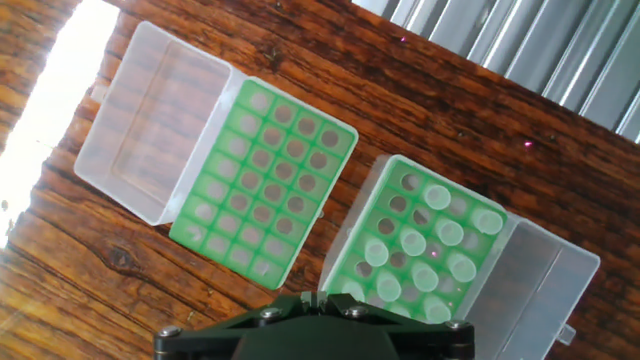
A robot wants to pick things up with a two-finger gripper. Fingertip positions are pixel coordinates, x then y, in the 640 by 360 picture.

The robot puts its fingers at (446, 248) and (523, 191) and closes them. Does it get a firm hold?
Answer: No

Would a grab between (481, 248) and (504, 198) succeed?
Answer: Yes

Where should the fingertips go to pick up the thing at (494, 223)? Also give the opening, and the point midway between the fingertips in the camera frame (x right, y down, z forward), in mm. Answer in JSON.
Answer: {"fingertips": [[480, 244], [496, 197]], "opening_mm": 32, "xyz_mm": [108, 29, 296]}

